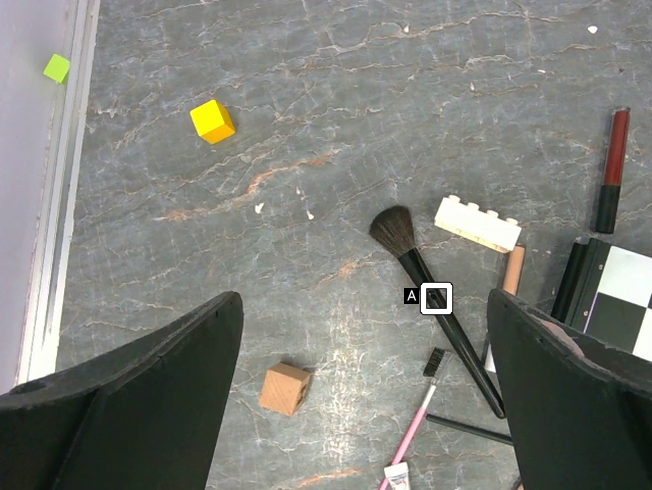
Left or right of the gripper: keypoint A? right
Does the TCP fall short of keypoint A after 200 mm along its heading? Nope.
